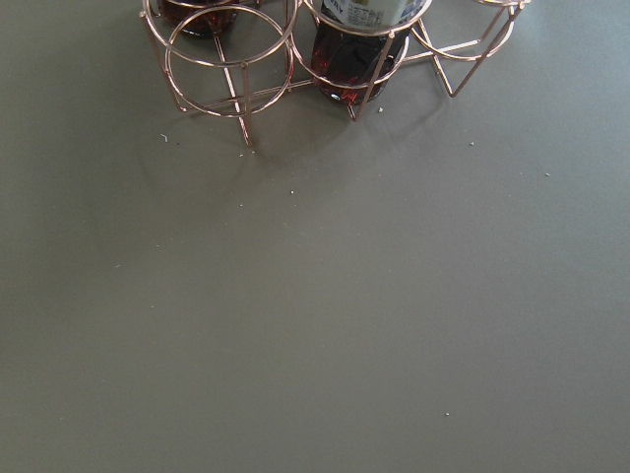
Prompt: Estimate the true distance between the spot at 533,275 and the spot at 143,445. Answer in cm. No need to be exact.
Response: Roughly 32 centimeters.

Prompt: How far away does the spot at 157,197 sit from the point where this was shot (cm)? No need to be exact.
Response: Roughly 35 centimeters.

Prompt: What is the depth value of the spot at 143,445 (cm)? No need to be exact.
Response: Roughly 31 centimeters.

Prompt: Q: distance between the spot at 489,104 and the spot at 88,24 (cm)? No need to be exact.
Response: Roughly 34 centimeters.

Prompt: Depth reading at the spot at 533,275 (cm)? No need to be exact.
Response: Roughly 37 centimeters.

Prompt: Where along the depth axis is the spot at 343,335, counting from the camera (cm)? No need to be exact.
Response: Roughly 34 centimeters.

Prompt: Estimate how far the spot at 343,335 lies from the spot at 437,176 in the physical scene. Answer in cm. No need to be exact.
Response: Roughly 15 centimeters.

